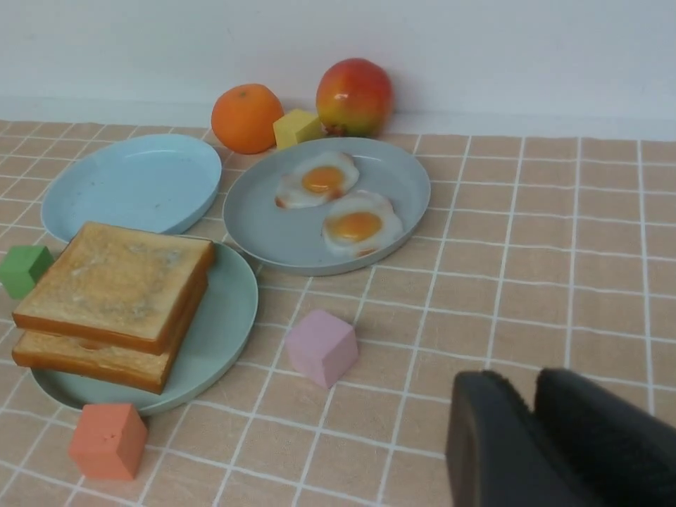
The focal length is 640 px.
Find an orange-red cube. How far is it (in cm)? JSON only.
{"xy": [109, 434], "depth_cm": 41.3}
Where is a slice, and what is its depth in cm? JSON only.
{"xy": [109, 294], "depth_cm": 48.1}
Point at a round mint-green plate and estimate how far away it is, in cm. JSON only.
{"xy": [215, 339], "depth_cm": 49.7}
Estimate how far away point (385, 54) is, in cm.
64.9
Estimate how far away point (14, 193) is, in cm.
71.9
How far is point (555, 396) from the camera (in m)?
0.102
